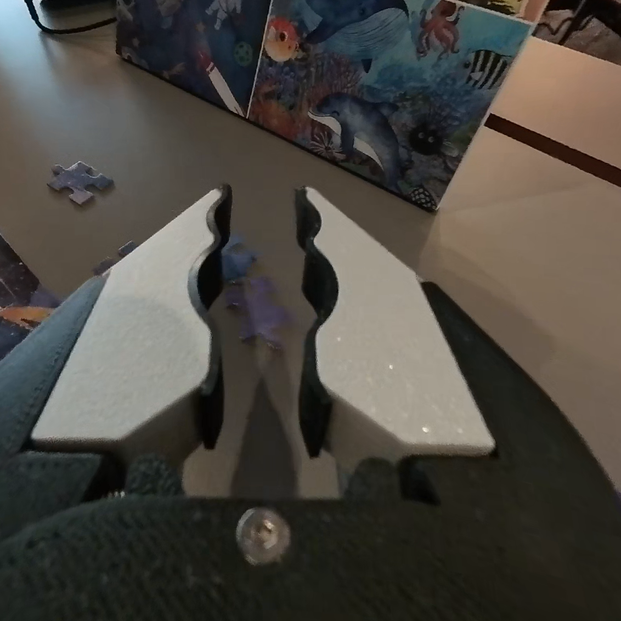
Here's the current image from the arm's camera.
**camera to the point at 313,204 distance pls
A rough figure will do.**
12 cm

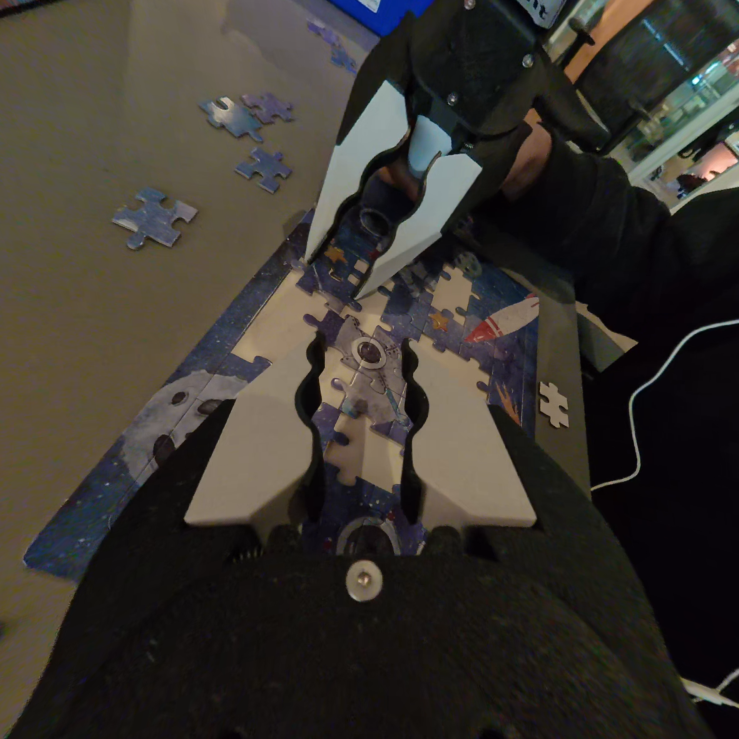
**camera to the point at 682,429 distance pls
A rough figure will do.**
23 cm

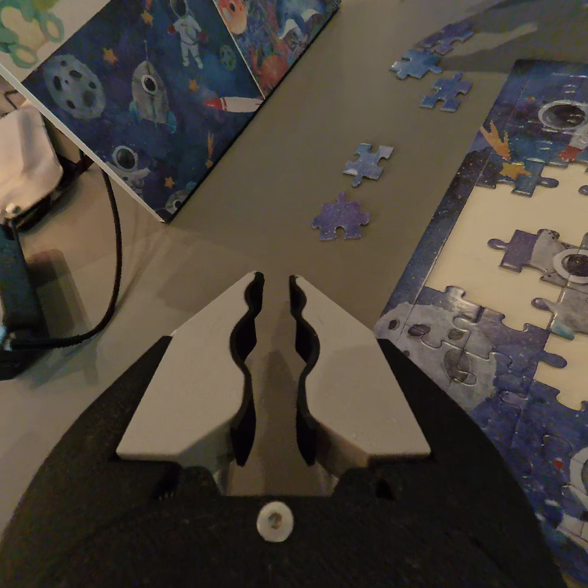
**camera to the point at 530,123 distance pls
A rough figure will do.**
22 cm

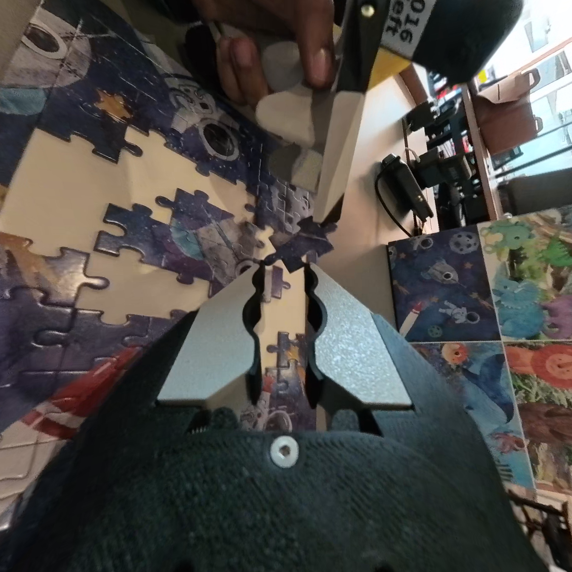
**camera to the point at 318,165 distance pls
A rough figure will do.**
18 cm

